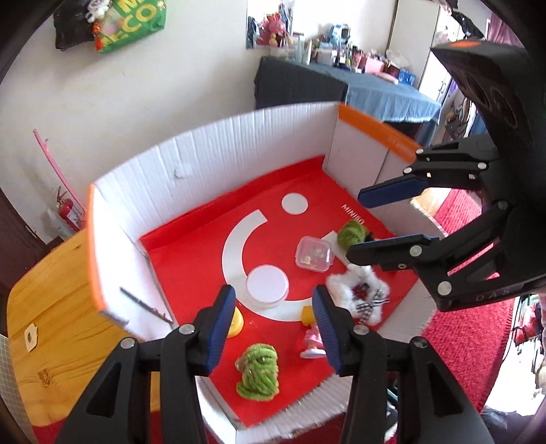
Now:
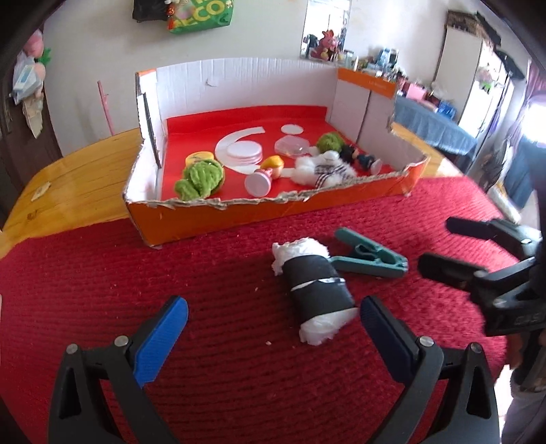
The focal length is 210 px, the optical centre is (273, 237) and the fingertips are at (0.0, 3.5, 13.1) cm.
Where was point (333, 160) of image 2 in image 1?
[368, 277]
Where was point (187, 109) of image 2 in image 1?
[161, 217]
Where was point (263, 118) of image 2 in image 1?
[257, 194]
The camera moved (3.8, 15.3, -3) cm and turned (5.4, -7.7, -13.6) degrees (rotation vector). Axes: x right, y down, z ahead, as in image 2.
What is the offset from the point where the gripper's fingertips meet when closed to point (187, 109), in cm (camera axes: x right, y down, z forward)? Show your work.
In image 1: (161, 217)
Lens distortion: too large to triangulate
Estimated depth: about 23.3 cm
Right of the camera: about -11.8 cm
Down from the camera: about -17.6 cm
From the fingertips = (right, down, depth) - fingertips = (-11.8, -17.6, 23.3) - (0.0, 3.5, 13.1) = (-11.8, -21.1, 10.2) cm
Between the fingers? no
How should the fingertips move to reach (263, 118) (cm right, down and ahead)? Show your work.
In image 1: (257, 194)
Lens distortion: too large to triangulate
Estimated depth: about 28.3 cm
Right of the camera: about -1.5 cm
Down from the camera: about -18.0 cm
From the fingertips = (right, down, depth) - fingertips = (-1.5, -18.0, 28.3) - (0.0, 3.5, 13.1) = (-1.5, -21.5, 15.2) cm
Between the fingers? no
